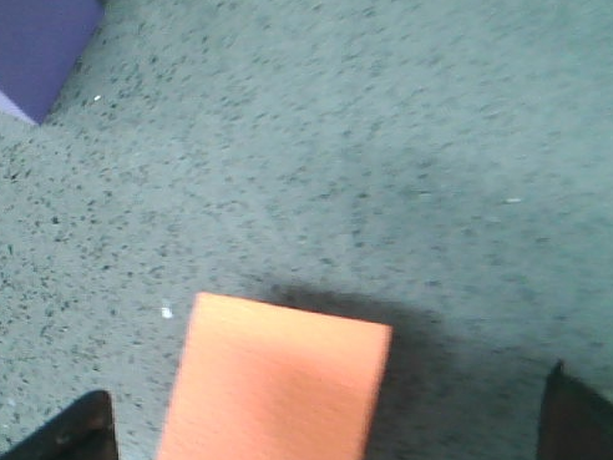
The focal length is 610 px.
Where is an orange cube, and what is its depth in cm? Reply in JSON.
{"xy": [275, 392], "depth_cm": 17.9}
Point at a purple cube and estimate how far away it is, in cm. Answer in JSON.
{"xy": [4, 36], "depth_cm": 22.1}
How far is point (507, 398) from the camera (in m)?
0.235
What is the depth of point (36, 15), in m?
0.232
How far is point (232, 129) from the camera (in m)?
0.264
